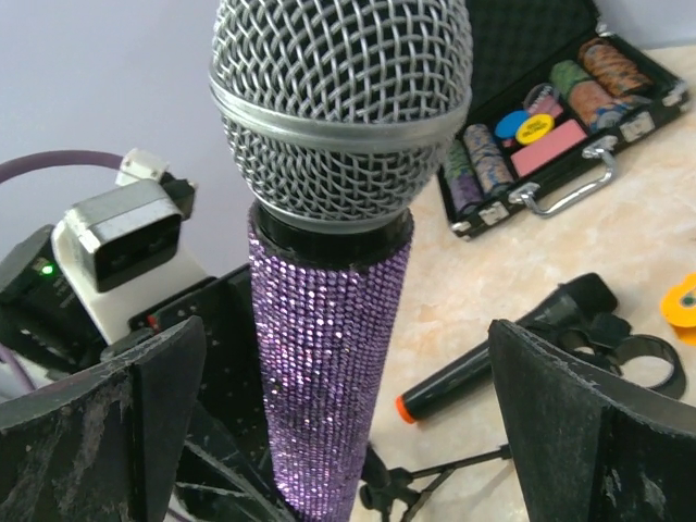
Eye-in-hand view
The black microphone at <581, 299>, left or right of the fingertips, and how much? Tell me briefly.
Probably 20.1 cm to the right.
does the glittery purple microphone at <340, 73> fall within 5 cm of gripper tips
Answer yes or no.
no
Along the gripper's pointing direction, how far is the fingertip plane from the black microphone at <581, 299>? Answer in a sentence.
The black microphone at <581, 299> is 16.2 cm ahead.
